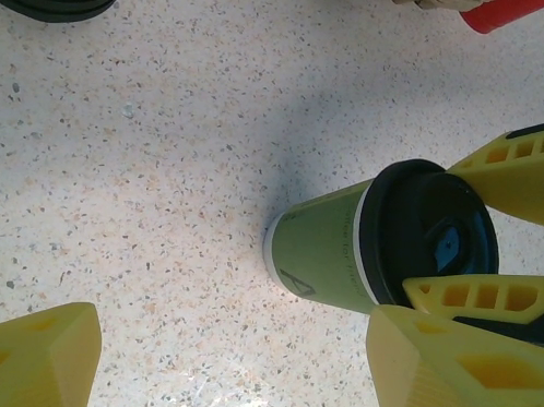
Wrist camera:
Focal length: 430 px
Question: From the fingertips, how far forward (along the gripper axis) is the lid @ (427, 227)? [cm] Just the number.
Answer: 9.5

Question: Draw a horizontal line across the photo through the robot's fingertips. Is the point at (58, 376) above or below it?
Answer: Below.

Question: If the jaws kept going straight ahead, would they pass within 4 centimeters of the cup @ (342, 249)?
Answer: No.

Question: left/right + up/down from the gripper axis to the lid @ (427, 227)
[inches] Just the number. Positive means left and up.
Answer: (-3.5, -1.5)

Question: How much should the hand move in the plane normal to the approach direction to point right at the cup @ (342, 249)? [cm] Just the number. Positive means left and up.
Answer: (-5.4, -5.8)

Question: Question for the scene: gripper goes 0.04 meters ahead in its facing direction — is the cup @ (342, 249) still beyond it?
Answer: Yes.

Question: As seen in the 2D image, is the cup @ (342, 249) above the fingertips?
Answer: Yes.

